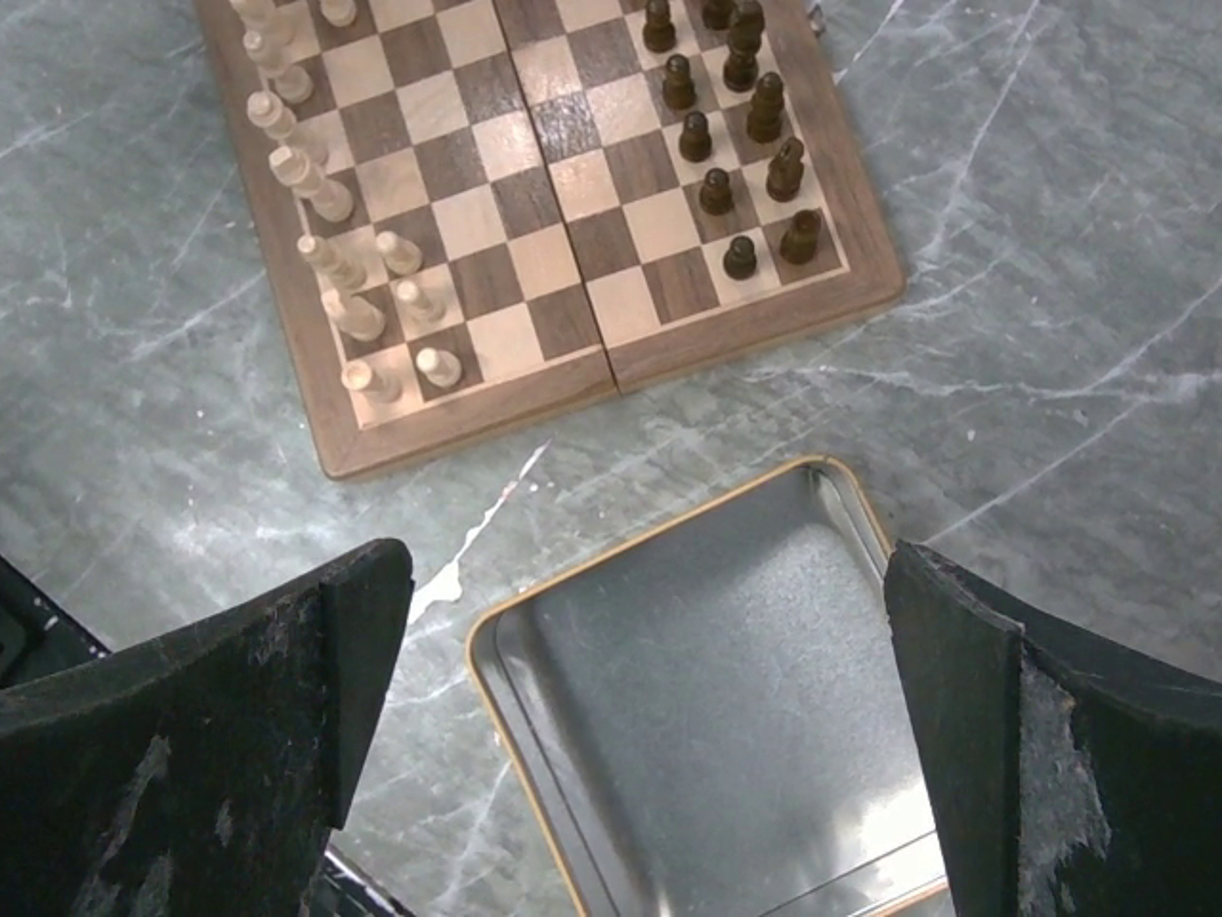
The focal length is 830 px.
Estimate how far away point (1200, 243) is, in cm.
41.0
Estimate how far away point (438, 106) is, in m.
0.401
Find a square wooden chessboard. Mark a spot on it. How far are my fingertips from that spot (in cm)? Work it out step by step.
Where the fingertips would meet: at (645, 559), depth ≈ 14.9 cm
Square wooden chessboard: at (485, 113), depth ≈ 40.0 cm
Ahead = object depth - fingertip depth = 40.0 - 14.9 = 25.1 cm
Right of the fingertips ≈ -8.7 cm
Down from the fingertips ≈ -18.4 cm
Distance = sqrt(ahead^2 + right^2 + down^2) = sqrt(25.1^2 + (-8.7)^2 + (-18.4)^2) = 32.3 cm
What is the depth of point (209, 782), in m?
0.086
